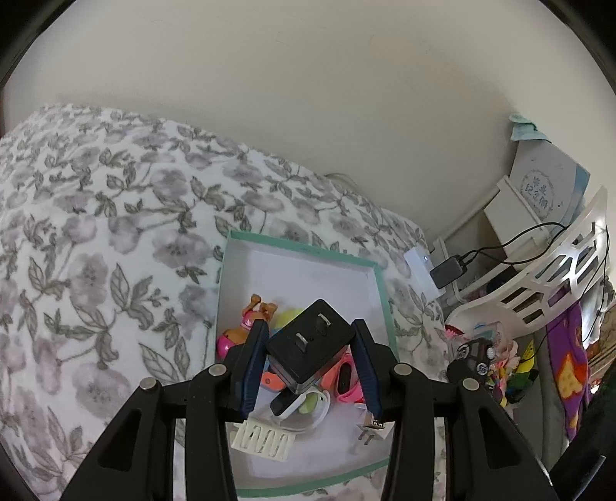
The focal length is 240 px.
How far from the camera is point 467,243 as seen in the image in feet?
2.056

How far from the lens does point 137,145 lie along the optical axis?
0.313m

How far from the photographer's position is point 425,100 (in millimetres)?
355

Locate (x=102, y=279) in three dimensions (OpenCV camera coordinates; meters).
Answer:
(-0.234, 0.017, 0.196)

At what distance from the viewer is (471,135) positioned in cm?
38.6

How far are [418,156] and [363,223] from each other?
21.8 centimetres

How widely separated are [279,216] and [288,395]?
0.262 metres

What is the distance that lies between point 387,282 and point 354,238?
0.099 m

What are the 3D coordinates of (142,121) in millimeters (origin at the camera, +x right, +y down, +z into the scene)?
(-357, -310, 349)

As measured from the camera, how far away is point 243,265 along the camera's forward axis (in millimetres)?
291

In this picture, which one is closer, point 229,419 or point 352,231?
point 229,419

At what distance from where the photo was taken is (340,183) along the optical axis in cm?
52.9

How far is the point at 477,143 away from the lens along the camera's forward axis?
0.395 m

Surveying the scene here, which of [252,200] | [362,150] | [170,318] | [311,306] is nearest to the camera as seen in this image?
[311,306]

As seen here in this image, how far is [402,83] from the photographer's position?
1.111 feet

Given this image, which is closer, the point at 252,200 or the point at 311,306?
the point at 311,306

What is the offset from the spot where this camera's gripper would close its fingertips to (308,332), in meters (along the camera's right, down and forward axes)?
(0.001, -0.003, -0.021)

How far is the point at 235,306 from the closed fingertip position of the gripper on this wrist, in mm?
153

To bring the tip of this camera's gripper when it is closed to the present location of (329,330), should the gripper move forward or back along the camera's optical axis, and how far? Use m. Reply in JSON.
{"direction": "back", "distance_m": 0.019}

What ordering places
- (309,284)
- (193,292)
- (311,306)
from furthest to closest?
1. (309,284)
2. (193,292)
3. (311,306)

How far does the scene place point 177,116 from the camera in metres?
0.402

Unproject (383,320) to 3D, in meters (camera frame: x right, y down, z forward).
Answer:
(0.111, 0.080, 0.325)

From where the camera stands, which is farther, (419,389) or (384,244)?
(384,244)

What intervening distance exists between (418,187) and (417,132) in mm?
145

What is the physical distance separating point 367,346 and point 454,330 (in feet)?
1.517

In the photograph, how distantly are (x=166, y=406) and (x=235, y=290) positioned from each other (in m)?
0.215

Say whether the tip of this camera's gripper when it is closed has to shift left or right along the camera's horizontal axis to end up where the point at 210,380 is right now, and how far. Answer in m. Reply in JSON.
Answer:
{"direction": "left", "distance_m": 0.032}
